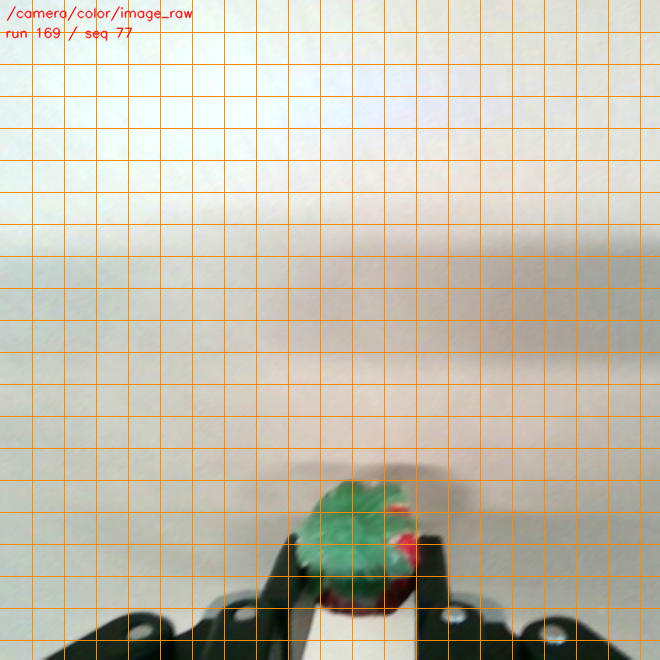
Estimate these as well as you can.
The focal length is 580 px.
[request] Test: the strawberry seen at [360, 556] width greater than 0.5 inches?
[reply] yes
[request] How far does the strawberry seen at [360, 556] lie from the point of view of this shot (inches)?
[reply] about 5.2 inches
